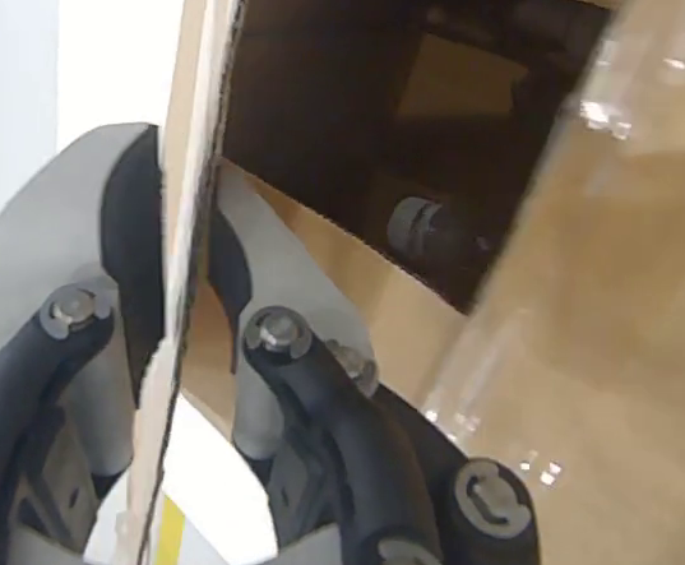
The camera sees point (x=554, y=197) at a depth of 147 millimeters.
Looking at point (x=253, y=208) and point (x=47, y=258), what sits nearer the lens is point (x=47, y=258).
The distance between the lens and point (x=120, y=161) is 112 millimeters.
